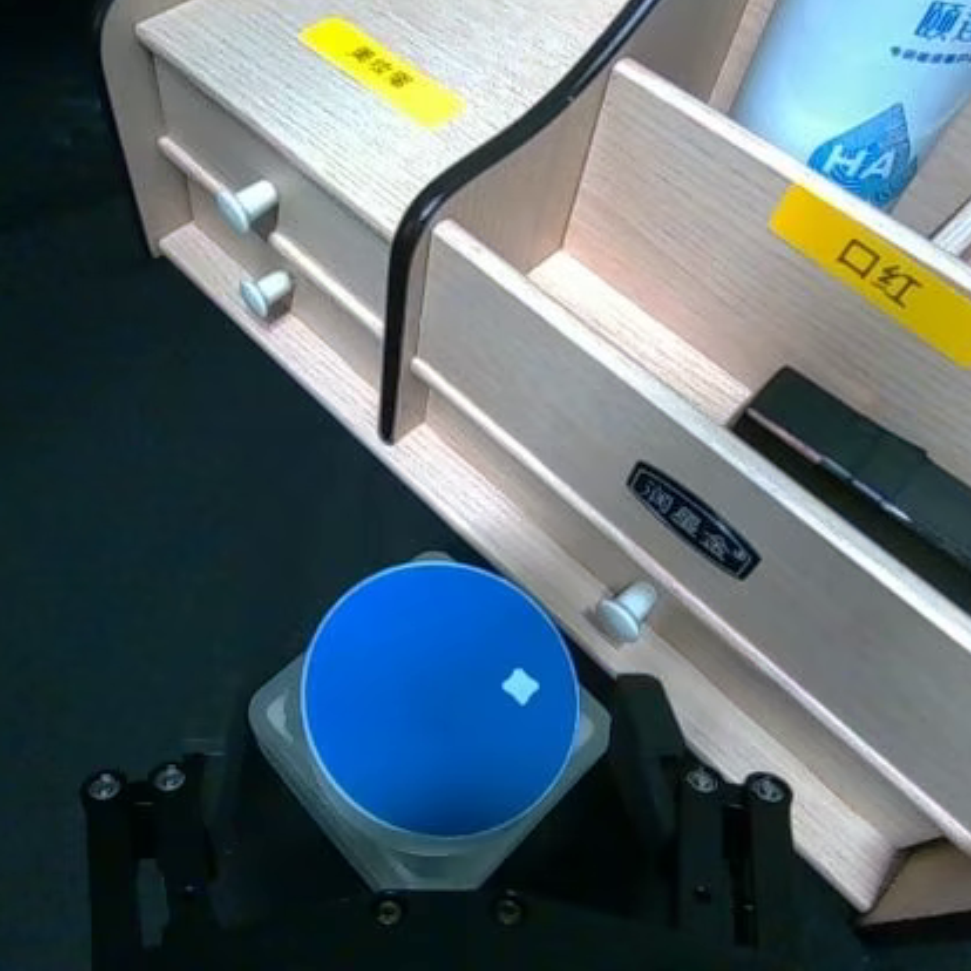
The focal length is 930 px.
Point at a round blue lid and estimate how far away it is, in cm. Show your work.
Position in the image: (442, 688)
Edge pixels: (303, 700), (578, 700)
Span in the image = 578 - 303 = 275 px
True span: about 5.2 cm
Distance = focal length * true span / span in the image = 930 * 5.2 / 275 = 17.6 cm
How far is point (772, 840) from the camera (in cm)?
12.6
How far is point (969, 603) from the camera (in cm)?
19.0
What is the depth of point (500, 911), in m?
0.102
